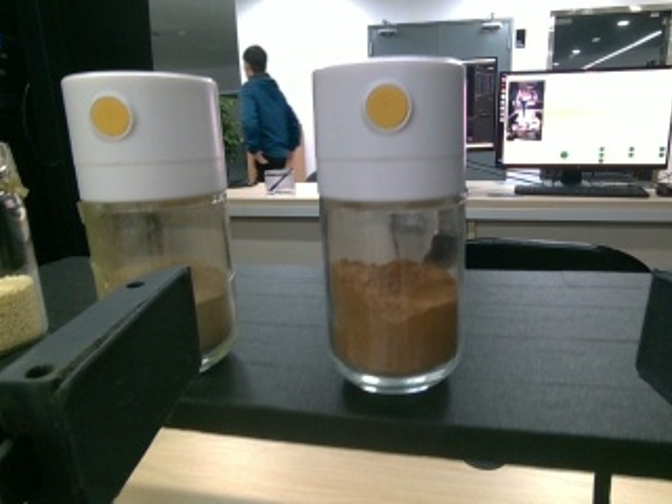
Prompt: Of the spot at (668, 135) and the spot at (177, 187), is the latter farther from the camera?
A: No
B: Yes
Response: A

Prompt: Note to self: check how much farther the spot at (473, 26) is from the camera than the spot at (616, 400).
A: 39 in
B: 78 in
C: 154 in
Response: C

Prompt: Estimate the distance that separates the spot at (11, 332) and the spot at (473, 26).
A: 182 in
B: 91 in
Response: A

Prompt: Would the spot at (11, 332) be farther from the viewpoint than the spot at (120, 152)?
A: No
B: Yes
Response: B

